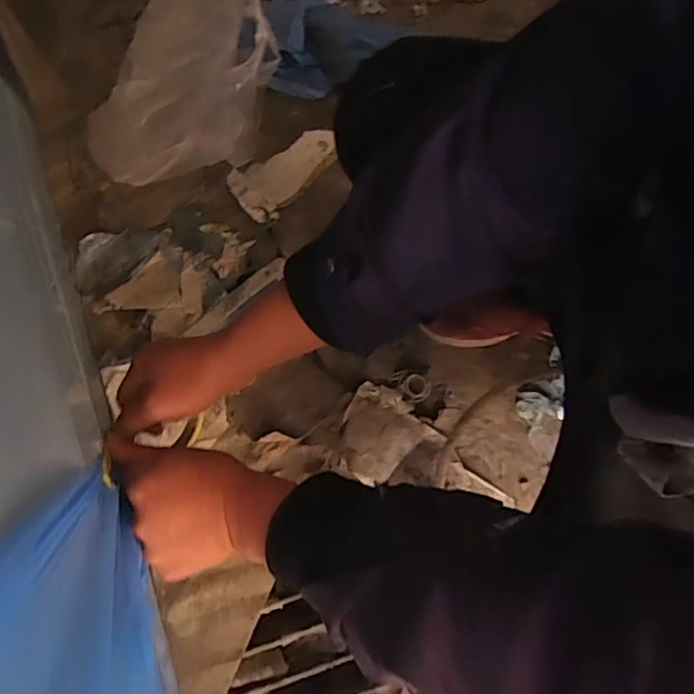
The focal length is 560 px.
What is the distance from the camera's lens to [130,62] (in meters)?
0.598

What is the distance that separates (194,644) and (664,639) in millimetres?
610

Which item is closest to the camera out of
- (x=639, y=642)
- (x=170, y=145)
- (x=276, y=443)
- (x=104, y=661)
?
(x=639, y=642)

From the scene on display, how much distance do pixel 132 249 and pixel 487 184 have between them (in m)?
0.579

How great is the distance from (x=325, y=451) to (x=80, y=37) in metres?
0.752

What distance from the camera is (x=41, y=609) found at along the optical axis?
273 millimetres

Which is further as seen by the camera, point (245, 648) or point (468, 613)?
point (245, 648)

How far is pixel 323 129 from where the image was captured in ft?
2.674

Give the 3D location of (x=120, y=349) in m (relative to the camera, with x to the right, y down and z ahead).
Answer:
(-0.308, 0.002, 0.728)

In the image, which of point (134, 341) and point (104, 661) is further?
point (134, 341)

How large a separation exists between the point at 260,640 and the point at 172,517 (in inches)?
15.00

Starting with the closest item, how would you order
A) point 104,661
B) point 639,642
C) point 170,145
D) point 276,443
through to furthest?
point 639,642 < point 104,661 < point 170,145 < point 276,443

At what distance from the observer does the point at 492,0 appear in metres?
0.866

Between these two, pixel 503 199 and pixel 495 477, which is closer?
pixel 503 199

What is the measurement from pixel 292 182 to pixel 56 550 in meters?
0.619

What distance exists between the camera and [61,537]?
0.309 metres

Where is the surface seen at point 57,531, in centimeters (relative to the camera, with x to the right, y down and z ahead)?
(-16.1, 10.1, 30.5)

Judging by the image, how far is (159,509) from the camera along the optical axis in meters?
0.438

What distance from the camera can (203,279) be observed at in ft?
2.479

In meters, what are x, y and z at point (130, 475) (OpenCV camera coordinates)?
(-0.184, 0.106, 0.467)

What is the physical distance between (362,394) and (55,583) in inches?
20.80

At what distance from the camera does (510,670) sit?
31.8cm

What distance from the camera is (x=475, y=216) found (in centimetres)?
34.2
